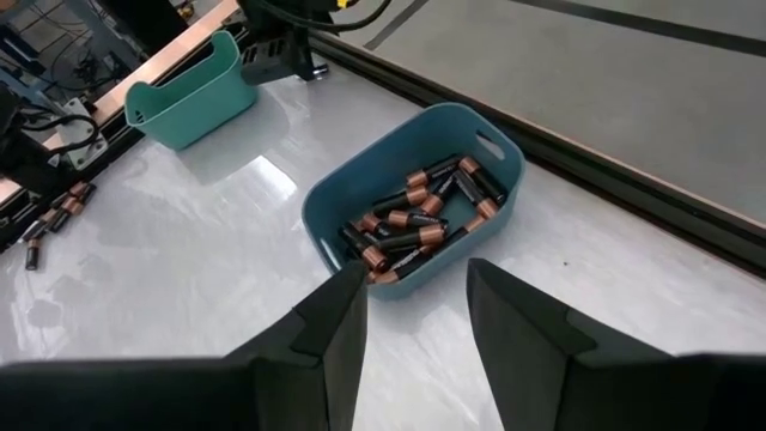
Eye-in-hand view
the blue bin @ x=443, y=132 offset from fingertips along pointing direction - 23.3 centimeters
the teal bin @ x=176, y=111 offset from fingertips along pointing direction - 35.8 centimeters
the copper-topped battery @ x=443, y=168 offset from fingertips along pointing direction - 23.0 centimeters
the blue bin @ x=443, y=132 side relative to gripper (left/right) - right
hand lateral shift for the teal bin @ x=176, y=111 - 24.6 centimeters left
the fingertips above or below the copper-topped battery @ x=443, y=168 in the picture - below
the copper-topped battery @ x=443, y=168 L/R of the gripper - right
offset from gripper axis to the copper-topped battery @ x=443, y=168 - 4.3 centimeters right; 2.5 centimeters down
